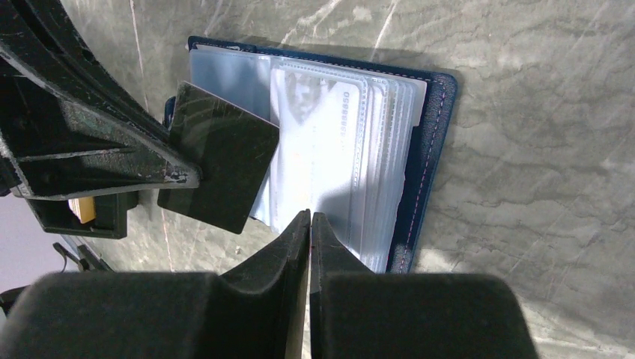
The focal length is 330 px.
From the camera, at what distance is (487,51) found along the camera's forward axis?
0.349 ft

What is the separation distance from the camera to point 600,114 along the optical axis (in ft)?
0.31

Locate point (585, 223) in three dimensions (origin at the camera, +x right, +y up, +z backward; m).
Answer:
(0.084, -0.015, -0.103)

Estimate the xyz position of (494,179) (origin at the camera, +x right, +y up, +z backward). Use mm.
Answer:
(62, 0, -117)

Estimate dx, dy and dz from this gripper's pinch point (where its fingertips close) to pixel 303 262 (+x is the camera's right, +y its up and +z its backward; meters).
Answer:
(-0.001, -0.008, 0.045)

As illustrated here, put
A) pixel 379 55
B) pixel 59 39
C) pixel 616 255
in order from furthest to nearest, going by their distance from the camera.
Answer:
1. pixel 59 39
2. pixel 379 55
3. pixel 616 255

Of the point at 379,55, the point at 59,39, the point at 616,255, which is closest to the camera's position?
the point at 616,255

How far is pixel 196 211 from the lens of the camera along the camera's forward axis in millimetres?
192

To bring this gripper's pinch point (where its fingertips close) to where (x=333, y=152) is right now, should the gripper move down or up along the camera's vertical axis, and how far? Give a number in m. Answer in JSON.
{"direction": "up", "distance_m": 0.030}

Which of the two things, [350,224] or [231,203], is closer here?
[350,224]

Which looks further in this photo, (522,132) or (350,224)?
(350,224)

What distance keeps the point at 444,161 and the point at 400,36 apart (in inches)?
2.00

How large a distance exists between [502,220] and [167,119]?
0.725ft

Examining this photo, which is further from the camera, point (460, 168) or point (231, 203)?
point (231, 203)

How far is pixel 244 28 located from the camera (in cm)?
17.3

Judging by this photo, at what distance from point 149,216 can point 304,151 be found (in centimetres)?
26.5

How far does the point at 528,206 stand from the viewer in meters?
0.11

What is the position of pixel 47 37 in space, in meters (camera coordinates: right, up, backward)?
(-0.126, 0.065, -0.147)

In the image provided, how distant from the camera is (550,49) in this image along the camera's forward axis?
0.315ft

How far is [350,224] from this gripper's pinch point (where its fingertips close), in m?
0.02

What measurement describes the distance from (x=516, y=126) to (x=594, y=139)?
0.02m

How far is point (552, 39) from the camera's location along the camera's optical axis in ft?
0.31

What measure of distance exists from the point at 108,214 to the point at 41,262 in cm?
62.2

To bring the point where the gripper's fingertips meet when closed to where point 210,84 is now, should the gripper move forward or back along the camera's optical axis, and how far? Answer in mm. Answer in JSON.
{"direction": "forward", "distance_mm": 34}

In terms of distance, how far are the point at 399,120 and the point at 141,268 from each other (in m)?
0.41

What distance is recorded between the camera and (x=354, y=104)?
12.4 centimetres

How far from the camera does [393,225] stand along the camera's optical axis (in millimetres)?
141
